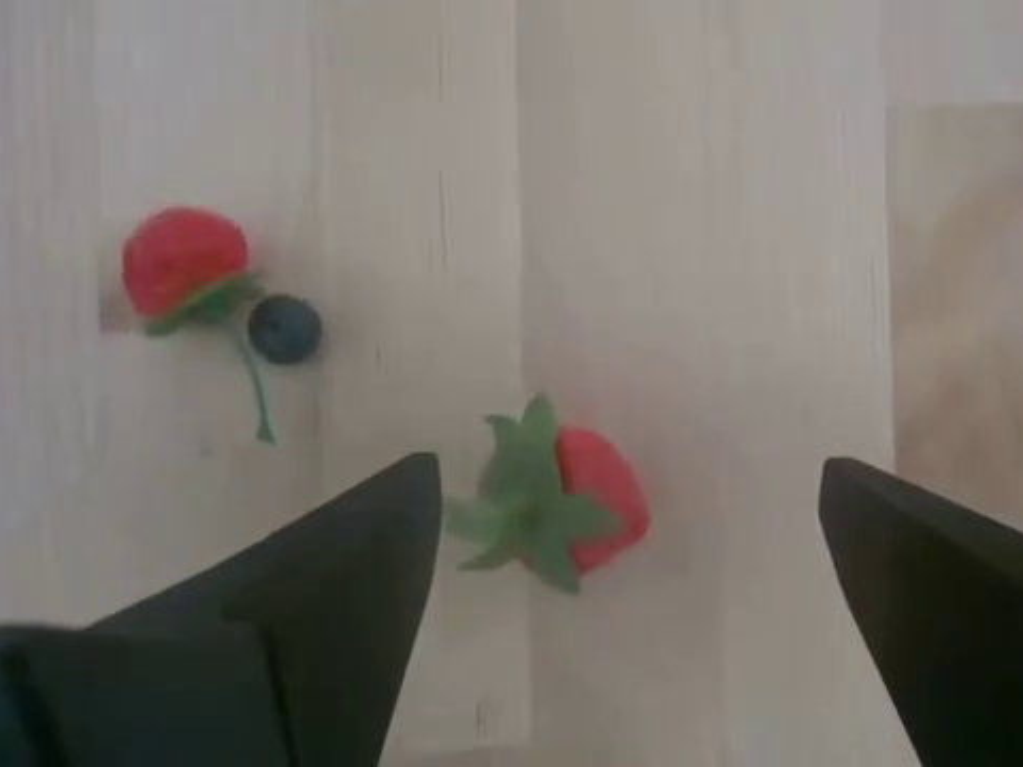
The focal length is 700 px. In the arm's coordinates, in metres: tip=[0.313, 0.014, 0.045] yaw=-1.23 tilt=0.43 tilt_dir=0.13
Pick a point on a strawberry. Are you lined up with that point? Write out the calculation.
Strawberry: pixel (555, 514)
Where the gripper would land: (602, 474)
Offset right in the picture ≈ -0.010 m
Offset up in the picture ≈ -0.008 m
Picture right, in the arm's axes = (cos(yaw), sin(yaw)) = (cos(-1.23), sin(-1.23)) = (0.334, -0.942)
Picture up, in the arm's axes = (-sin(yaw), cos(yaw)) = (0.942, 0.334)
Move = offset right × picture right + offset up × picture up = -0.010 × (0.334, -0.942) + (-0.008) × (0.942, 0.334) = (-0.011, 0.007) m
Target = tip + move = (0.313, 0.014) + (-0.011, 0.007) = (0.302, 0.021) m
Distance to move = √((-0.011)² + 0.007²) = 0.013 m
Lined up (within 0.02 m)? 0.013 < 0.02, so yes
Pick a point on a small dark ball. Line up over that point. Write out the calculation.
Small dark ball: pixel (284, 320)
Where the gripper would land: (602, 474)
Offset right in the picture ≈ -0.071 m
Offset up in the picture ≈ 0.035 m
Picture right, in the arm's axes = (cos(yaw), sin(yaw)) = (cos(-1.23), sin(-1.23)) = (0.334, -0.942)
Picture up, in the arm's axes = (-sin(yaw), cos(yaw)) = (0.942, 0.334)
Move = offset right × picture right + offset up × picture up = -0.071 × (0.334, -0.942) + 0.035 × (0.942, 0.334) = (0.009, 0.079) m
Target = tip + move = (0.313, 0.014) + (0.009, 0.079) = (0.322, 0.093) m
Distance to move = √(0.009² + 0.079²) = 0.080 m
Lined up before moving (within 0.02 m)? 0.080 ≥ 0.02, so no
